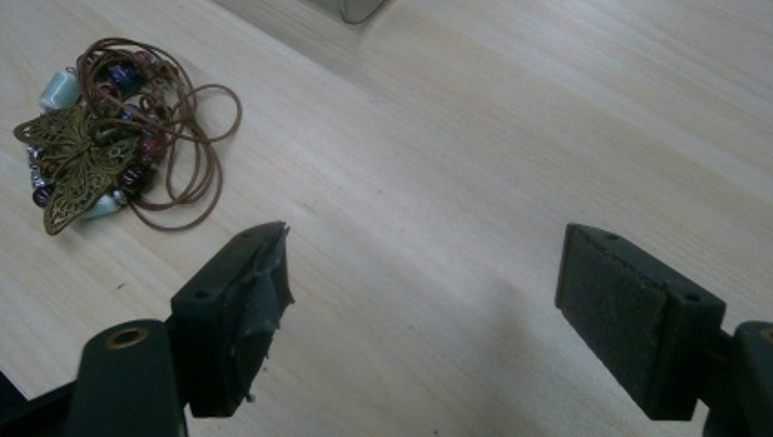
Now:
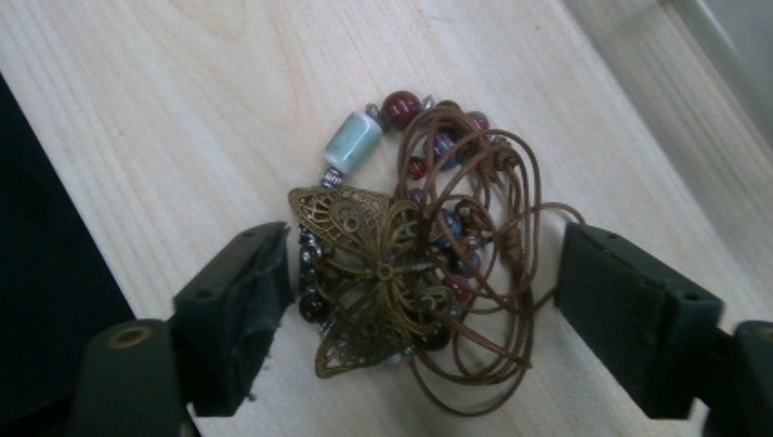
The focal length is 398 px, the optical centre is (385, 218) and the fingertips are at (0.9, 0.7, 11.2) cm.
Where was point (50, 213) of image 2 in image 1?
out of view
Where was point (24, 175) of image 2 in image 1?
out of view
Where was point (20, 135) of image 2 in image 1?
out of view
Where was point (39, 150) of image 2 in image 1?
out of view
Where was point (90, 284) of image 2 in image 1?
out of view
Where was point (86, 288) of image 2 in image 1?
out of view
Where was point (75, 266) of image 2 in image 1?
out of view
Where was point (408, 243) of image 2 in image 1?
[94, 123]
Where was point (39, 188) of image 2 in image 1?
out of view
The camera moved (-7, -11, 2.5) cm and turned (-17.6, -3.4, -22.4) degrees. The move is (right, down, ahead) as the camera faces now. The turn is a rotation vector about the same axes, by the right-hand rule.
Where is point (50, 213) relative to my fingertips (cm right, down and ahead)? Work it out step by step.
Same point in image 1: out of view, so can't triangulate
Estimated depth: about 14.7 cm
Right of the camera: about -12.6 cm
Down from the camera: about -0.2 cm
Offset = (right, down, depth) - fingertips = (-12.6, -0.2, 14.7) - (0.9, 0.7, 11.2) = (-13.5, -0.9, 3.5) cm
Is that point where the fingertips would close? no
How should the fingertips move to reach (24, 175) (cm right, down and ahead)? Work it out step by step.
Same point in image 1: out of view, so can't triangulate
Estimated depth: about 14.6 cm
Right of the camera: about -13.4 cm
Down from the camera: about -1.6 cm
Offset = (right, down, depth) - fingertips = (-13.4, -1.6, 14.6) - (0.9, 0.7, 11.2) = (-14.3, -2.3, 3.4) cm
Is that point where the fingertips would close? no
